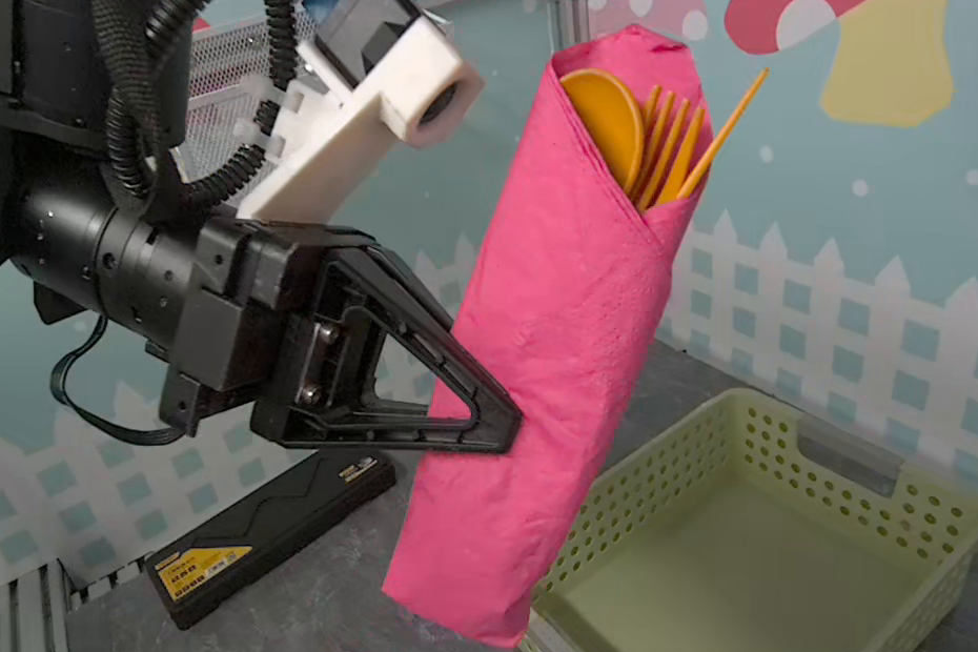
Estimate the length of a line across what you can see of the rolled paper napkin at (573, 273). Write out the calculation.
True size ~ 19.4 cm
Endpoints: (449, 627), (658, 35)
Apparent size = sqrt((658 - 449)**2 + (627 - 35)**2) = 628 px
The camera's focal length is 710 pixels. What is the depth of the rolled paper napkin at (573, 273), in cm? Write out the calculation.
Depth = focal length * true size / apparent size = 710 * 19.4 / 628 = 21.9 cm
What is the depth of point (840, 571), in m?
0.55
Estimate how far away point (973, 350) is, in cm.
58.9
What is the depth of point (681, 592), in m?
0.56
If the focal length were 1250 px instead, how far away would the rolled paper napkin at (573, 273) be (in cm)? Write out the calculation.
Depth = focal length * true size / apparent size = 1250 * 19.4 / 628 = 38.6 cm
